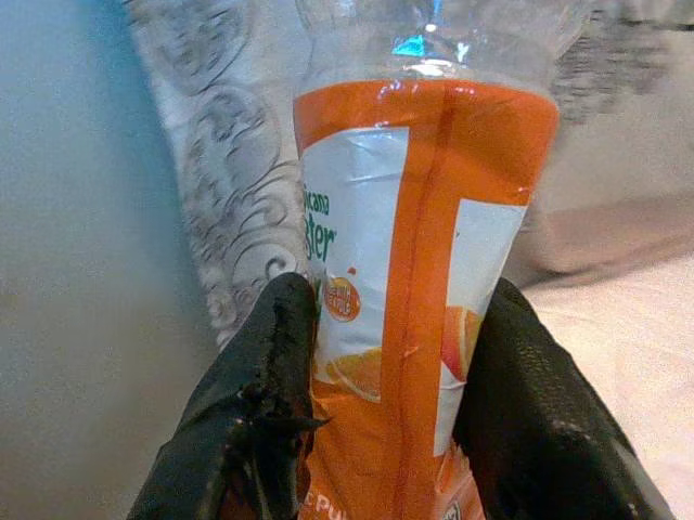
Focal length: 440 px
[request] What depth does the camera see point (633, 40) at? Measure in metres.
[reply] around 0.427 m
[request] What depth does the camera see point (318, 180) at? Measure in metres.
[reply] around 0.070 m
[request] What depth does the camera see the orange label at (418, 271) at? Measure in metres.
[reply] around 0.064 m
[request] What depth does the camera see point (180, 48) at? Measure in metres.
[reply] around 0.321 m
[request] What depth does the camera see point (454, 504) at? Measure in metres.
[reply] around 0.073 m
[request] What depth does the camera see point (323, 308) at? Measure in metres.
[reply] around 0.073 m
